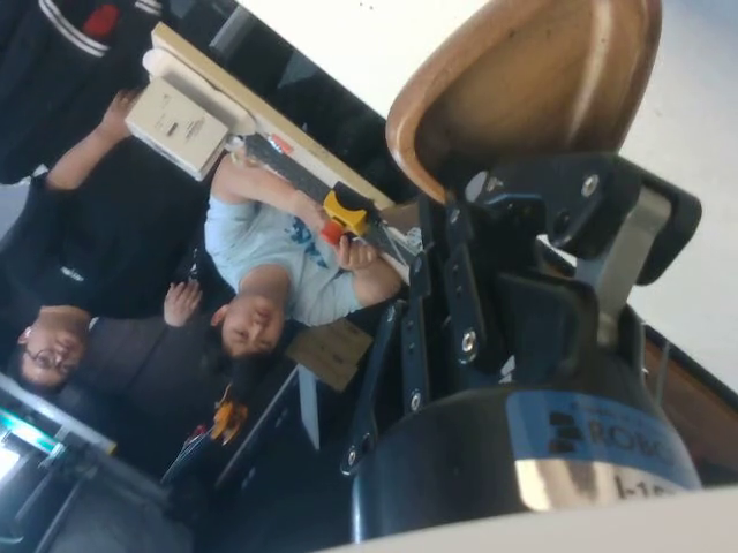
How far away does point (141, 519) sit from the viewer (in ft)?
12.415

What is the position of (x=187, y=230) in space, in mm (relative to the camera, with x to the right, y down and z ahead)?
(-522, -164, 1986)

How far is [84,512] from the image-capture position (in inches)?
137.18

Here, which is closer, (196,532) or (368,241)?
(368,241)

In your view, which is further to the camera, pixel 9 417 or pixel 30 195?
pixel 9 417

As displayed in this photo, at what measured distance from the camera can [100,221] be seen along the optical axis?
189.8 cm

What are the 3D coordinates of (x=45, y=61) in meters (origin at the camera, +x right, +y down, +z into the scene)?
(-0.950, -0.661, 2.057)

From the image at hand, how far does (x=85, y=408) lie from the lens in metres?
4.015

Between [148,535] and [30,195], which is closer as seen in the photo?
[30,195]

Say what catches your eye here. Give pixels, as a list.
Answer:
- cup [533, 81]

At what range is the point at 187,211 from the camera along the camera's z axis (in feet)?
6.418

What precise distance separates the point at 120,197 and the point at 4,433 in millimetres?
2350

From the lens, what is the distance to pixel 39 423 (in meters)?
3.769

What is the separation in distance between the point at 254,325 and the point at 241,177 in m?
0.362

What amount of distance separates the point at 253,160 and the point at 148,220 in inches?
22.63

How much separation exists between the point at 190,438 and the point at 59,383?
1.546 metres

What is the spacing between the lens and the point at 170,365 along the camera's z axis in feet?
13.654

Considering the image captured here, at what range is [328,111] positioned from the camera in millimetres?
1651
